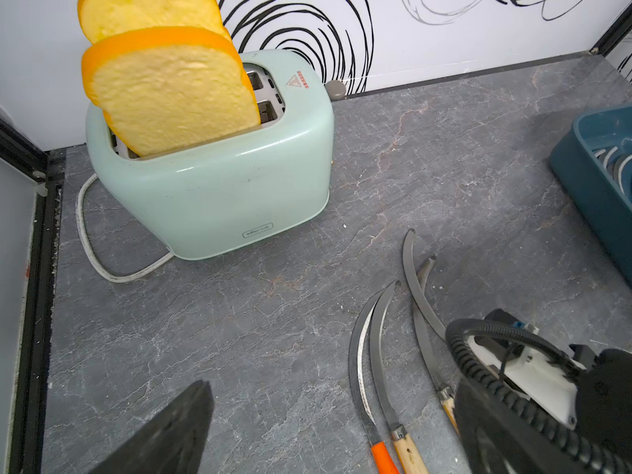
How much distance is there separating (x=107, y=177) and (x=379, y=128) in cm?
39.5

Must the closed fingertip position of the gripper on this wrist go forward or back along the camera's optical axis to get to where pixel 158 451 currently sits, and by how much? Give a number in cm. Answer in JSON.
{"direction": "back", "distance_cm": 2.7}

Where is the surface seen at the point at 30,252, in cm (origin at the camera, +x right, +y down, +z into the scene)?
(-41.7, 2.2, 41.7)

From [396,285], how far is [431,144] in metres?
0.256

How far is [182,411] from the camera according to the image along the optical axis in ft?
0.255

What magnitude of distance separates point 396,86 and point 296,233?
0.386m

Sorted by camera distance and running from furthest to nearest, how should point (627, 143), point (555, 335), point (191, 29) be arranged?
point (627, 143) > point (555, 335) > point (191, 29)

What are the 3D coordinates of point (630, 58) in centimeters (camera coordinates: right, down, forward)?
(72.7, -38.8, 57.0)

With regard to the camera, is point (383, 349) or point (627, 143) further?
point (627, 143)

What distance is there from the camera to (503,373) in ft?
0.734

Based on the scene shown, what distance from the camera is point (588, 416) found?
14.8 centimetres

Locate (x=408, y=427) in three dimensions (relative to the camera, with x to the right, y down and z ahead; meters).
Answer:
(0.105, 0.202, 0.293)

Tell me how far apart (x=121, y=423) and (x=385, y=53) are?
2.093 ft

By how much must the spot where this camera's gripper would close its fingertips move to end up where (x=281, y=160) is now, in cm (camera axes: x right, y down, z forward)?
(-3.9, -11.9, 16.2)

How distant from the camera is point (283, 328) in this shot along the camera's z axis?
0.333 m

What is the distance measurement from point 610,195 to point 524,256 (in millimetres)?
136

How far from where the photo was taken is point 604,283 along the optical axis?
0.362 m

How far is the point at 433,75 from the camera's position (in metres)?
0.550

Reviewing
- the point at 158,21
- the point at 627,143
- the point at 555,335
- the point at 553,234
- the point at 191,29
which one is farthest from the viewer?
the point at 627,143

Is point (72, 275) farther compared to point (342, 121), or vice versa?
point (342, 121)

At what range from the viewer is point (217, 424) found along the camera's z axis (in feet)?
0.961

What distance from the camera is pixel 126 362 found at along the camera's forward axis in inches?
12.46

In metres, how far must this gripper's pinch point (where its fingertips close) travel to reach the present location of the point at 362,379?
0.244

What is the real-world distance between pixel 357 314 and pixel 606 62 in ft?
2.681

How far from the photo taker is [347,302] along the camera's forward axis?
1.138ft

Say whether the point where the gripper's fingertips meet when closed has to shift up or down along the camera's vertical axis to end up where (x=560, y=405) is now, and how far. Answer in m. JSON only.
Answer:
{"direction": "down", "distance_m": 0.076}
